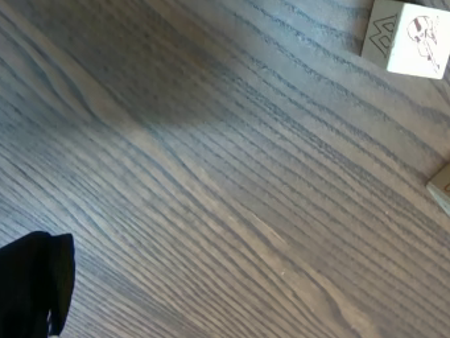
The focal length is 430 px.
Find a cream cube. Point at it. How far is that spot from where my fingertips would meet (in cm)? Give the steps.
Where the fingertips would meet: at (264, 258), depth: about 9.5 cm
Cream cube: at (409, 37), depth: about 19.0 cm
Forward = object depth - fingertip depth = 19.0 - 9.5 = 9.5 cm
Right of the fingertips: about 6.3 cm
Down from the fingertips: about -6.4 cm
Distance = sqrt(forward^2 + right^2 + down^2) = sqrt(9.5^2 + 6.3^2 + (-6.4)^2) = 13.1 cm
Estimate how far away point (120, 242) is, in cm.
22.1
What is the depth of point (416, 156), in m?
0.247
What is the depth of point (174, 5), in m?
0.191
